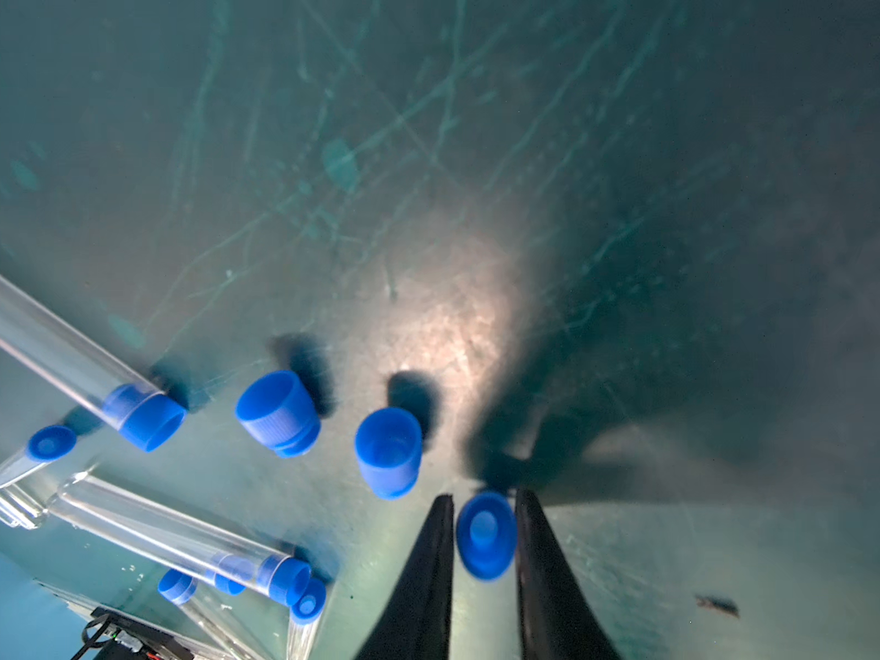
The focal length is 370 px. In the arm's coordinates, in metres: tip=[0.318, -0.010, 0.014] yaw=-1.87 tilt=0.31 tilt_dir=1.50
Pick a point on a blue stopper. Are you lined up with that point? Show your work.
Blue stopper: at (390, 432)
Going straight down, the gripper lands at: (479, 519)
Gap right in the image ≈ -0.022 m
Gap up in the image ≈ 0.025 m
Image right, in the arm's axes = (cos(yaw), sin(yaw)) = (cos(-1.87), sin(-1.87)) = (-0.295, -0.956)
Image up, in the arm's axes = (-sin(yaw), cos(yaw)) = (0.956, -0.295)
Move = gap right × image right + gap up × image up = -0.022 × (-0.295, -0.956) + 0.025 × (0.956, -0.295) = (0.030, 0.014) m
Target = tip + move = (0.318, -0.010) + (0.030, 0.014) = (0.348, 0.004) m
Distance to move = √(0.030² + 0.014²) = 0.033 m
Lined up (within 0.02 m)? 0.033 ≥ 0.02, so no
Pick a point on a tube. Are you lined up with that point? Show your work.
Tube: at (137, 523)
Going straight down, the gripper lands at: (479, 519)
Gap right in the image ≈ -0.186 m
Gap up in the image ≈ -0.096 m
Image right, in the arm's axes = (cos(yaw), sin(yaw)) = (cos(-1.87), sin(-1.87)) = (-0.295, -0.956)
Image up, in the arm's axes = (-sin(yaw), cos(yaw)) = (0.956, -0.295)
Move = gap right × image right + gap up × image up = -0.186 × (-0.295, -0.956) + (-0.096) × (0.956, -0.295) = (-0.037, 0.206) m
Target = tip + move = (0.318, -0.010) + (-0.037, 0.206) = (0.281, 0.196) m
Distance to move = √((-0.037)² + 0.206²) = 0.209 m
Lined up (within 0.02 m)? 0.209 ≥ 0.02, so no
